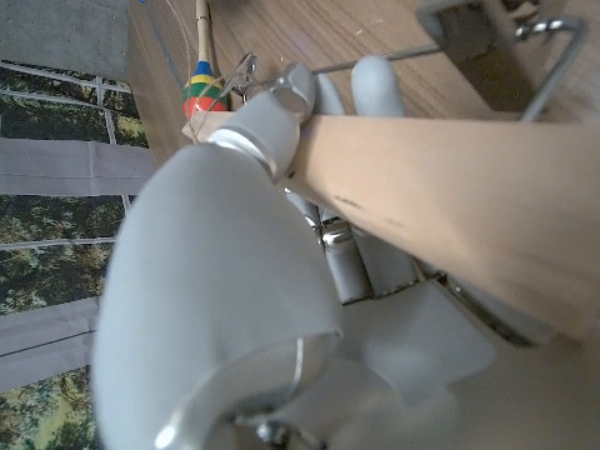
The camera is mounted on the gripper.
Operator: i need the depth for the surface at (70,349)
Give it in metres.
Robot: 0.415 m
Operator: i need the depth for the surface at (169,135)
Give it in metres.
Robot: 0.604 m
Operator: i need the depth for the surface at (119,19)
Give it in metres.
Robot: 0.792 m
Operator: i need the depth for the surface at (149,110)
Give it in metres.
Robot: 0.713 m
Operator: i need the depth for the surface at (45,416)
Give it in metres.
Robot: 0.362 m
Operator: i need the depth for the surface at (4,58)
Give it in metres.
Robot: 0.701 m
